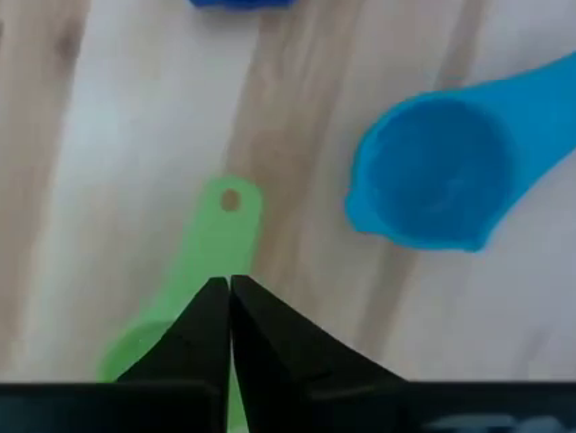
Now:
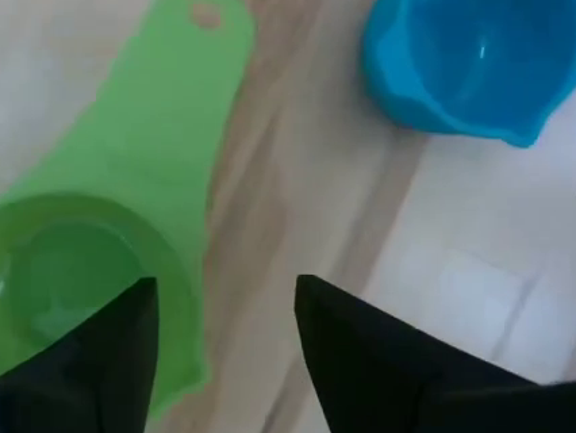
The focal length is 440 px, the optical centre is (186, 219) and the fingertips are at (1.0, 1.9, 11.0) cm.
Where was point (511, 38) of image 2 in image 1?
[464, 180]
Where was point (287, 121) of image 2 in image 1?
[306, 236]
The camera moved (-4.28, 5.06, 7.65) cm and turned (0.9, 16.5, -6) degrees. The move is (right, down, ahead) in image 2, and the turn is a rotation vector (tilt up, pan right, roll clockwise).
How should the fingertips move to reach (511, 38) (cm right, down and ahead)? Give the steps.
Same point in image 1: (464, 180)
Lens distortion: small
With the camera's turn undone = (464, 180) rotated by (-0.9, -16.5, 6) degrees = (312, 211)
Disparity in x = 312 − 511 = -199 px
Pixels from centre = 312 − 186 = 126 px
Depth = (focal length × move right − pixels from centre × move ahead) ÷ disparity = (440 × (-4.28) − 126 × 7.65) ÷ (-199) = (-1883.2 − 963.9) ÷ (-199) = -2847.1 ÷ (-199) = 14.3 cm
Right of the camera ≈ 10.7 cm
Down from the camera ≈ -6.0 cm
From the fingertips = (right, down, depth) − fingertips = (10.7, -6.0, 14.3) − (1.0, 1.9, 11.0) = (9.7, -7.9, 3.3) cm
Would the fingertips close on that exact spot? no
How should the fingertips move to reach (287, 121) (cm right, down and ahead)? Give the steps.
Same point in image 1: (306, 236)
Lens distortion: small
With the camera's turn undone = (306, 236) rotated by (-0.9, -16.5, 6) degrees = (174, 248)
Disparity in y = 248 − 121 = 127 px
Pixels from centre = 248 − 219 = 29 px
Depth = (focal length × move down − pixels from centre × move ahead) ÷ disparity = (440 × 5.06 − 29 × 7.65) ÷ 127 = (2226.4 − 221.85) ÷ 127 = 2004.55 ÷ 127 = 15.8 cm
Right of the camera = (x − centre x) × depth ÷ focal length = (287 − 186) × 15.8 ÷ 440 = 3.6 cm
Down from the camera = (y − centre y) × depth ÷ focal length = (121 − 219) × 15.8 ÷ 440 = -3.5 cm
From the fingertips = (right, down, depth) − fingertips = (3.6, -3.5, 15.8) − (1.0, 1.9, 11.0) = (2.6, -5.4, 4.8) cm
Would the fingertips close on that exact spot? no
